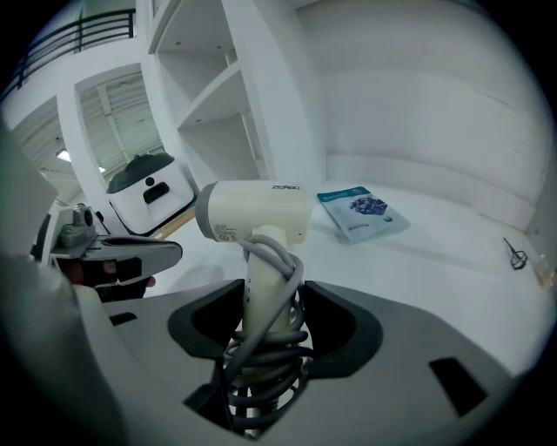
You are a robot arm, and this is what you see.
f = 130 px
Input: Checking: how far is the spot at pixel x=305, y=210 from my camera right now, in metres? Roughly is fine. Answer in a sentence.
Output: The scene depth at the spot at pixel x=305, y=210 is 0.11 m.
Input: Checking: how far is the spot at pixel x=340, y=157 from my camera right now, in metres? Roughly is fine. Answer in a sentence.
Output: The scene depth at the spot at pixel x=340, y=157 is 0.30 m.
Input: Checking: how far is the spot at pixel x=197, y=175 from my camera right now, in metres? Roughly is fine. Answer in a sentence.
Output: The scene depth at the spot at pixel x=197, y=175 is 0.32 m.
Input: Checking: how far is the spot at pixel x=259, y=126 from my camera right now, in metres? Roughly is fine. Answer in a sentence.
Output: The scene depth at the spot at pixel x=259, y=126 is 0.15 m.
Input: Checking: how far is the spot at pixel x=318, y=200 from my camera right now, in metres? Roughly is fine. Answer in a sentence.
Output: The scene depth at the spot at pixel x=318, y=200 is 0.27 m.
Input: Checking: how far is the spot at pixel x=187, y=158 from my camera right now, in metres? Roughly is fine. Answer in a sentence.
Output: The scene depth at the spot at pixel x=187, y=158 is 0.29 m.
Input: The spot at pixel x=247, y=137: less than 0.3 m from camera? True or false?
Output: false
